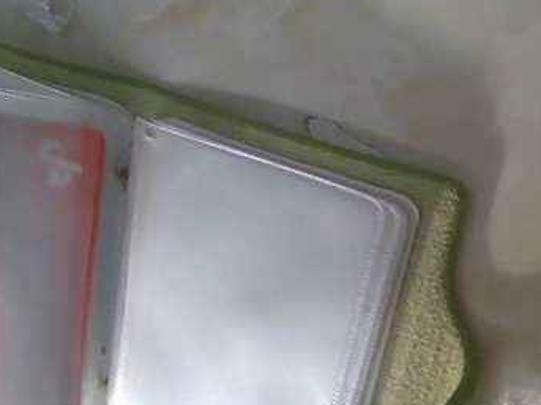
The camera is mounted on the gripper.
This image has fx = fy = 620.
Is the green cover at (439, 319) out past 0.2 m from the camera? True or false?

False.

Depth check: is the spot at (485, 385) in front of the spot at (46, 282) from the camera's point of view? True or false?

True.

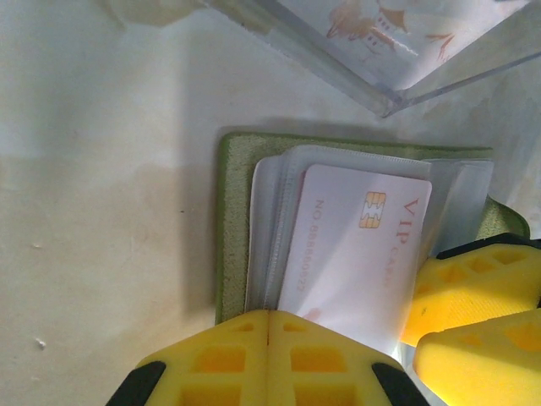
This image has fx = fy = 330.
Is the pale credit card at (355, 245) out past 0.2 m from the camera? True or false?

False.

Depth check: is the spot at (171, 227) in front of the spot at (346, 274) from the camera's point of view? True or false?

True.

